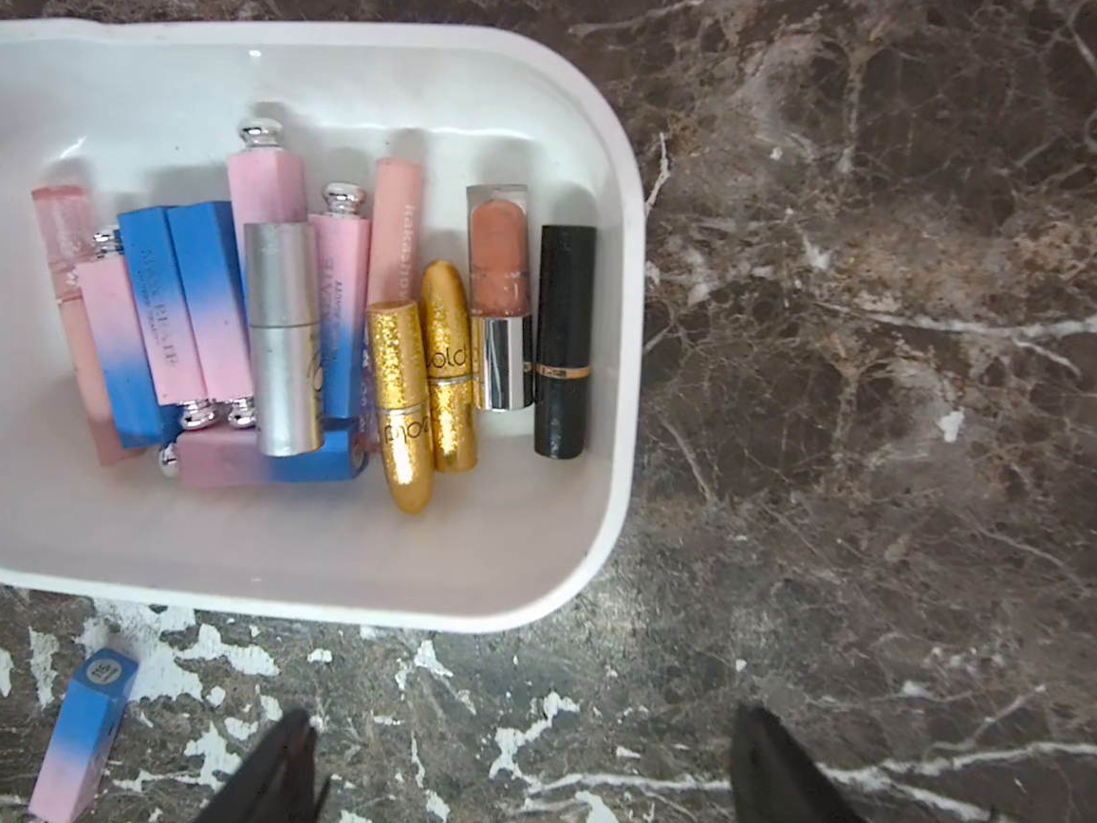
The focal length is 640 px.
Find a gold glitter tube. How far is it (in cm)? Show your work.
Position in the image: (397, 349)
Edge pixels: (390, 302), (415, 511)
Size in pixels = √((415 − 390)² + (511 − 302)²) = 210 px
Real size ≈ 7.3 cm
Depth = focal length × real size / size in pixels = 640 × 7.3 / 210 = 22.2 cm
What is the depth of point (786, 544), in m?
0.249
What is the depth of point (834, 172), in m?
0.228
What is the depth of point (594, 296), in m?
0.226
